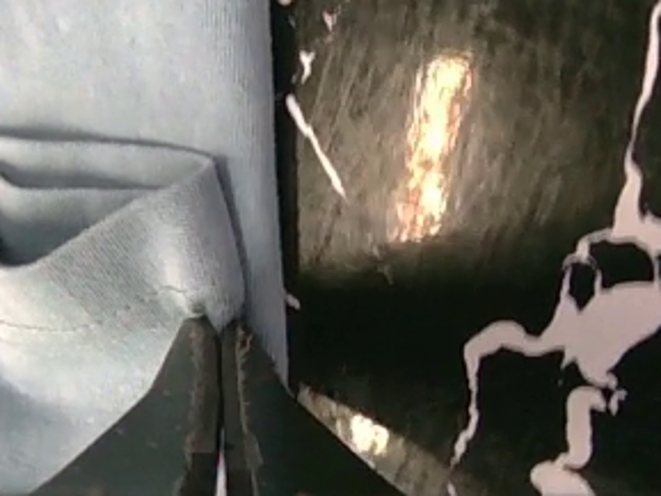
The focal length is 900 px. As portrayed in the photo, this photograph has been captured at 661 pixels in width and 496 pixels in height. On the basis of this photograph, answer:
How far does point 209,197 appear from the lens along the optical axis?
14.3 cm

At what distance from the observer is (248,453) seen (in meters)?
0.091

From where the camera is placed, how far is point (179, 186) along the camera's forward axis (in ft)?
0.467

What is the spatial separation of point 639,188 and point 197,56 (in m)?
0.068

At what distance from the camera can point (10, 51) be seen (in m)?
0.159

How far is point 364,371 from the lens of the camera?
0.143 meters

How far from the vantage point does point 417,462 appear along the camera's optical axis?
0.142 metres

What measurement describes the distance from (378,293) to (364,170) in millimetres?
19

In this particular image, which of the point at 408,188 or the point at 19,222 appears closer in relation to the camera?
the point at 408,188

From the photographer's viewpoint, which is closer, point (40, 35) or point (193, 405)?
point (193, 405)

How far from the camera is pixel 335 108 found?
13.4 centimetres

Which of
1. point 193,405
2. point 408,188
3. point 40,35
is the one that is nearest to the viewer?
point 193,405

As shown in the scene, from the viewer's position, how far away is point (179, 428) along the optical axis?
96 millimetres

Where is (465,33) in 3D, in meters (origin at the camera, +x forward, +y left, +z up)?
(0.121, -0.018, 0.029)

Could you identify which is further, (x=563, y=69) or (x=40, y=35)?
(x=40, y=35)

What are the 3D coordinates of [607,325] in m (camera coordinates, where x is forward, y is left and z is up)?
(0.122, -0.036, -0.010)

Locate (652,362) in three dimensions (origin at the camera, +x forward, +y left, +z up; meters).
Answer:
(0.120, -0.041, -0.015)

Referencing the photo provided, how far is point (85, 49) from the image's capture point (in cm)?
15.1

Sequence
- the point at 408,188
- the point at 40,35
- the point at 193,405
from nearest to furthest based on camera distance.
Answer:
the point at 193,405 → the point at 408,188 → the point at 40,35

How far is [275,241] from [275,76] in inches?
1.03

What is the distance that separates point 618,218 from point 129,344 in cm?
8.4

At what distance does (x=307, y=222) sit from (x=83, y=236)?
39 mm

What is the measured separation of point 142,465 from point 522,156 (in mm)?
65
